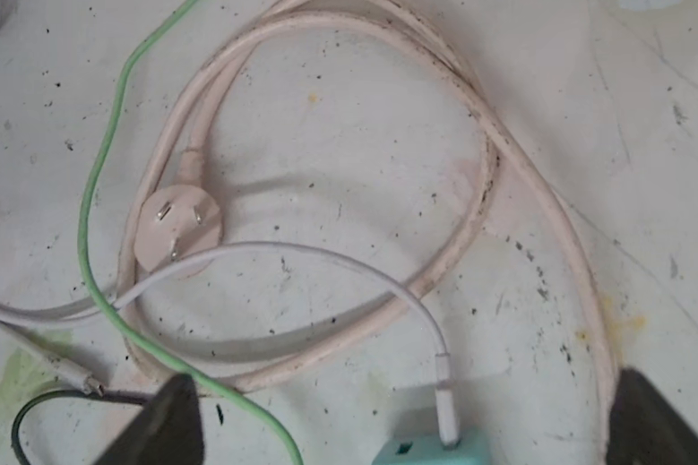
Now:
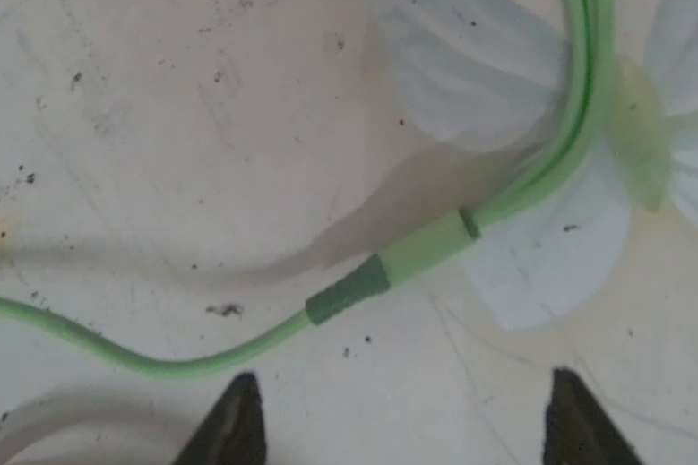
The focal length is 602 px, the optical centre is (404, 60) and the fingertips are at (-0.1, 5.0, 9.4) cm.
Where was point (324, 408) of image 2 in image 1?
[505, 17]
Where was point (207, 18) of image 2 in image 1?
out of view
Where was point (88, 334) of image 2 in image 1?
out of view
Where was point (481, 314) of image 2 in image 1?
out of view
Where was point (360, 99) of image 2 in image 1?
out of view
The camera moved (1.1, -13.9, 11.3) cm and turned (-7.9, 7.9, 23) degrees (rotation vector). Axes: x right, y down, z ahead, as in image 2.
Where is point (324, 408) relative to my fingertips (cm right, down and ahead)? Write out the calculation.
In image 1: (505, 17)
Lens distortion: small
With the camera's turn undone = (505, 17) rotated by (7.9, -7.9, -23) degrees = (383, -85)
Parallax in y = -85 - 408 = -493 px
Pixels from centre = -85 - 60 = -145 px
Depth = (focal length * move down - pixels from centre * move ahead) / parallax = (602 * (-13.9) - (-145) * 11.3) / (-493) = (-8367.8 - (-1638.5)) / (-493) = -6729.3 / (-493) = 13.6 cm
Right of the camera ~ -1.8 cm
Down from the camera ~ 7.3 cm
Offset = (right, down, depth) - fingertips = (-1.8, 7.3, 13.6) - (-0.1, 5.0, 9.4) = (-1.7, 2.3, 4.2) cm
Between the fingers? no
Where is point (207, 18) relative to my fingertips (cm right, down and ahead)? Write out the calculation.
In image 1: out of view, so can't triangulate
Depth ~ 14.8 cm
Right of the camera = (x - centre x) * depth / focal length = (207 - 404) * 14.8 / 602 = -4.8 cm
Down from the camera = (y - centre y) * depth / focal length = (18 - 60) * 14.8 / 602 = -1.0 cm
Offset = (right, down, depth) - fingertips = (-4.8, -1.0, 14.8) - (-0.1, 5.0, 9.4) = (-4.7, -6.0, 5.4) cm
Between the fingers? no
